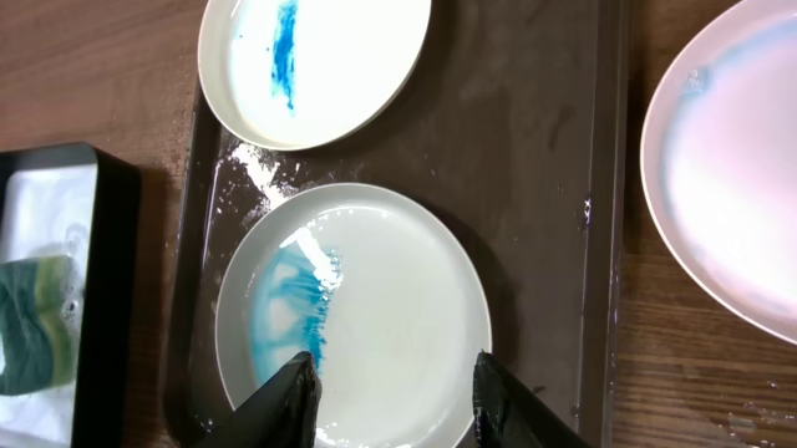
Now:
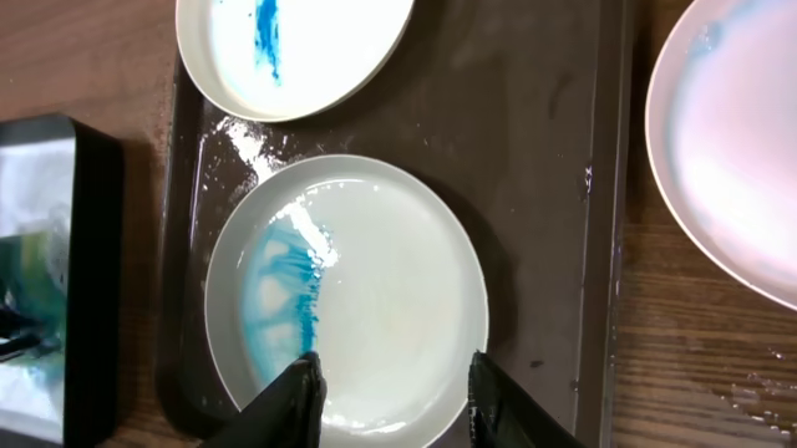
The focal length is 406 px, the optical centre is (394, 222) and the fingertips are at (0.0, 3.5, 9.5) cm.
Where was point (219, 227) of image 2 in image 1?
[232, 249]
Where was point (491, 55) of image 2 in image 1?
[496, 89]
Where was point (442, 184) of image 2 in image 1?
[448, 213]
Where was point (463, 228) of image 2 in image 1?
[467, 255]
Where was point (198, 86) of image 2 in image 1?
[216, 114]
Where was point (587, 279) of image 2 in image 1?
[586, 307]
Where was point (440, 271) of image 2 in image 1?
[444, 295]
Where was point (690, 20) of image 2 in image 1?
[681, 65]
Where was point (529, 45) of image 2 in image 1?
[532, 81]
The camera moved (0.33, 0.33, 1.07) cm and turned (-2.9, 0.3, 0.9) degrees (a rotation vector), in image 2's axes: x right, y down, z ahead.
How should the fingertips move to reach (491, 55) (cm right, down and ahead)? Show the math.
Match in image 1: (496, 89)
Lens distortion: small
Corrected for the turn = (496, 89) rotated by (2.9, -0.3, -0.9) degrees = (493, 64)
Shift in y = 64 - 55 = 9 px, too small to triangulate
Depth by eye ≈ 23.8 cm
Right of the camera = (x - centre x) × depth / focal length = (491 - 394) × 23.8 / 406 = 5.7 cm
Down from the camera = (y - centre y) × depth / focal length = (55 - 222) × 23.8 / 406 = -9.8 cm
Offset = (right, down, depth) - fingertips = (5.7, -9.8, 23.8) - (0.0, 3.5, 9.5) = (5.7, -13.3, 14.3) cm
Between the fingers? no
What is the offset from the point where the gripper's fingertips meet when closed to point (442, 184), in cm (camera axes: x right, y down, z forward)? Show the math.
Match in image 1: (448, 213)
Lens distortion: small
Corrected for the turn = (448, 213) rotated by (2.9, -0.3, -0.9) degrees = (446, 192)
Shift in y = 192 - 184 = 8 px, too small to triangulate
Depth by eye ≈ 24.2 cm
Right of the camera = (x - centre x) × depth / focal length = (442 - 394) × 24.2 / 406 = 2.9 cm
Down from the camera = (y - centre y) × depth / focal length = (184 - 222) × 24.2 / 406 = -2.3 cm
Offset = (right, down, depth) - fingertips = (2.9, -2.3, 24.2) - (0.0, 3.5, 9.5) = (2.9, -5.8, 14.7) cm
Between the fingers? no
